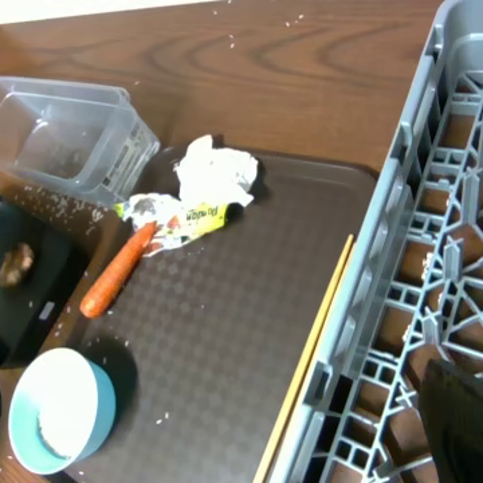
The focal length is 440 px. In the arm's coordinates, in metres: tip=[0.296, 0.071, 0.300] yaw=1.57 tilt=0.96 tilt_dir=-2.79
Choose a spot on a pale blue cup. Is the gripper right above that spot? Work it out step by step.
Pale blue cup: pixel (61, 368)
Spot straight below the gripper: (385, 434)
Offset right in the image ~ -0.322 m
Offset up in the image ~ 0.067 m
Image right, in the arm's axes = (cos(yaw), sin(yaw)) = (cos(1.57), sin(1.57)) = (0.001, 1.000)
Image up, in the arm's axes = (-sin(yaw), cos(yaw)) = (-1.000, 0.001)
Move = offset right * image right + offset up * image up = -0.322 * (0.001, 1.000) + 0.067 * (-1.000, 0.001) = (-0.067, -0.322) m
New position = tip + move = (0.296, 0.071) + (-0.067, -0.322) = (0.229, -0.251) m
Distance to move = sqrt((-0.067)**2 + (-0.322)**2) = 0.329 m
Lined up (within 0.02 m)? 0.329 >= 0.02, so no
